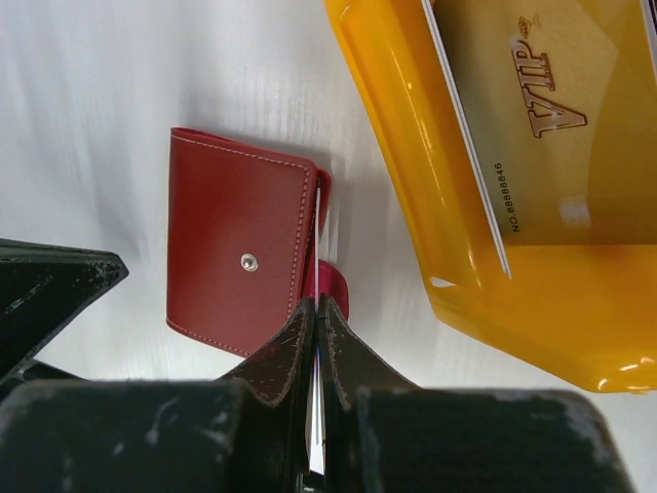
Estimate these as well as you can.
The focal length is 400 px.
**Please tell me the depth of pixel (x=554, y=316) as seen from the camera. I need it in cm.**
9.9 centimetres

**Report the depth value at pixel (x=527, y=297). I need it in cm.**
11.0 centimetres

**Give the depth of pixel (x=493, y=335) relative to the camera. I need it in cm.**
11.2 centimetres

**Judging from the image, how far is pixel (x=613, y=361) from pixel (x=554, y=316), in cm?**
1.9 centimetres

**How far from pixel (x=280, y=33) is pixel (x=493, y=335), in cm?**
13.9 centimetres

